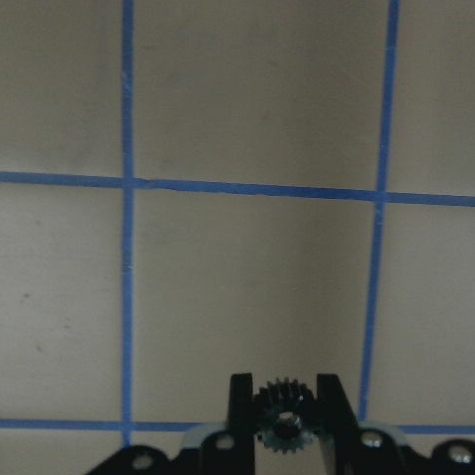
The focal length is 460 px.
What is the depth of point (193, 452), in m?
0.109
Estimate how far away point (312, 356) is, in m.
0.462
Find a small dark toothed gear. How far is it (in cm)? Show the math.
Position in the image: (284, 403)
Edge pixels: (259, 418), (312, 412)
Size in pixels = √((312 - 259)² + (418 - 412)²) = 53 px
Actual size ≈ 1.6 cm
Distance from the camera = focal length × actual size / size in pixels = 460 × 1.6 / 53 = 13.9 cm
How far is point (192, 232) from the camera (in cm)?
43.6
